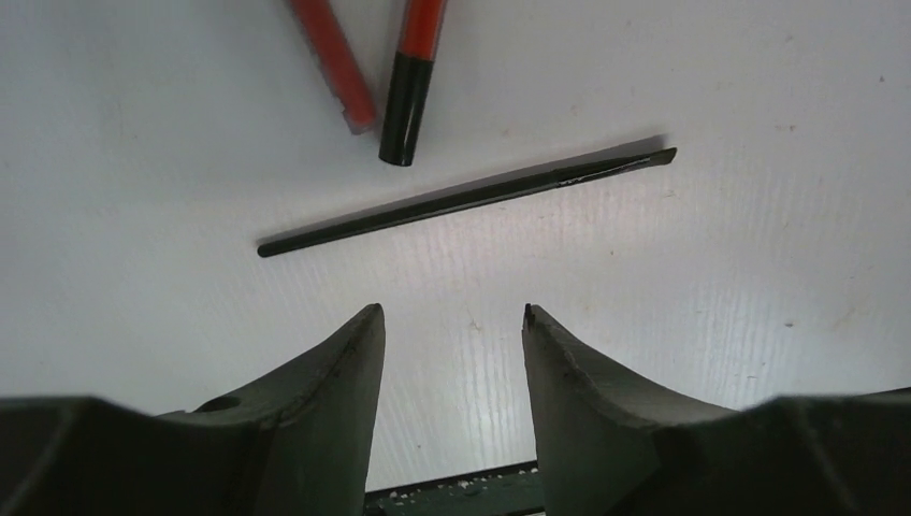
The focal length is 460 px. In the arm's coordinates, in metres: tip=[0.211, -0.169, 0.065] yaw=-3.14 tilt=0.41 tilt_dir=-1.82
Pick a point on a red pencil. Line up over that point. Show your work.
Red pencil: pixel (343, 75)
Spot straight below the gripper: (439, 239)
Offset right in the image ≈ -0.032 m
Offset up in the image ≈ 0.068 m
Image right, in the arm's axes = (cos(yaw), sin(yaw)) = (cos(-3.14), sin(-3.14)) = (-1.000, -0.002)
Image up, in the arm's axes = (-sin(yaw), cos(yaw)) = (0.002, -1.000)
Move = offset right × image right + offset up × image up = -0.032 × (-1.000, -0.002) + 0.068 × (0.002, -1.000) = (0.032, -0.068) m
Target = tip + move = (0.211, -0.169) + (0.032, -0.068) = (0.243, -0.237) m
Length of the move = √(0.032² + (-0.068)²) = 0.075 m
Lined up to begin with (within 0.02 m)? 0.075 ≥ 0.02, so no
